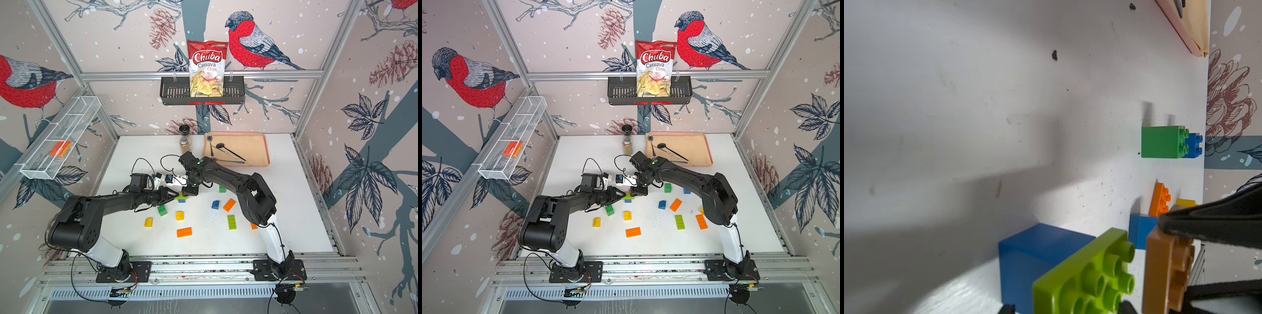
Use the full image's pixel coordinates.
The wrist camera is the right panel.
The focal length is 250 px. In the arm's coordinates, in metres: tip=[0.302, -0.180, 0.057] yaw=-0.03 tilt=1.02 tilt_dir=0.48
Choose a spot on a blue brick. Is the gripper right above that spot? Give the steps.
Blue brick: at (1032, 259)
Where the gripper would land: (1064, 313)
Gap right in the picture ~ 0.007 m (measured in the arm's xy plane; from this camera angle, the point appears left of the landing spot)
Gap up in the picture ~ 0.012 m
Picture right, in the arm's axes = (cos(yaw), sin(yaw)) = (cos(-0.03), sin(-0.03)) = (1.000, -0.030)
Picture up, in the arm's axes = (-sin(yaw), cos(yaw)) = (0.030, 1.000)
Move = gap right * picture right + gap up * picture up = 0.007 * (1.000, -0.030) + 0.012 * (0.030, 1.000) = (0.007, 0.012) m
New position = tip + move = (0.302, -0.180) + (0.007, 0.012) = (0.309, -0.168) m
Length of the move = sqrt(0.007**2 + 0.012**2) = 0.014 m
Lined up (within 0.02 m)? 0.014 < 0.02, so yes
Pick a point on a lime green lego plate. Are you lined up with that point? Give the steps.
Lime green lego plate: at (1079, 302)
Where the gripper would land: (1064, 313)
Gap right in the picture ~ -0.001 m
Gap up in the picture ~ 0.007 m
Picture right, in the arm's axes = (cos(yaw), sin(yaw)) = (cos(-0.03), sin(-0.03)) = (1.000, -0.030)
Picture up, in the arm's axes = (-sin(yaw), cos(yaw)) = (0.030, 1.000)
Move = gap right * picture right + gap up * picture up = -0.001 * (1.000, -0.030) + 0.007 * (0.030, 1.000) = (-0.001, 0.007) m
New position = tip + move = (0.302, -0.180) + (-0.001, 0.007) = (0.301, -0.173) m
Length of the move = sqrt((-0.001)**2 + 0.007**2) = 0.007 m
Lined up (within 0.02 m)? 0.007 < 0.02, so yes
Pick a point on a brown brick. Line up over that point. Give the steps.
Brown brick: at (1167, 277)
Where the gripper would land: (1064, 313)
Gap right in the picture ~ 0.033 m
Gap up in the picture ~ 0.008 m
Picture right, in the arm's axes = (cos(yaw), sin(yaw)) = (cos(-0.03), sin(-0.03)) = (1.000, -0.030)
Picture up, in the arm's axes = (-sin(yaw), cos(yaw)) = (0.030, 1.000)
Move = gap right * picture right + gap up * picture up = 0.033 * (1.000, -0.030) + 0.008 * (0.030, 1.000) = (0.033, 0.007) m
New position = tip + move = (0.302, -0.180) + (0.033, 0.007) = (0.335, -0.173) m
Length of the move = sqrt(0.033**2 + 0.007**2) = 0.034 m
Lined up already (within 0.02 m)? 0.034 >= 0.02, so no
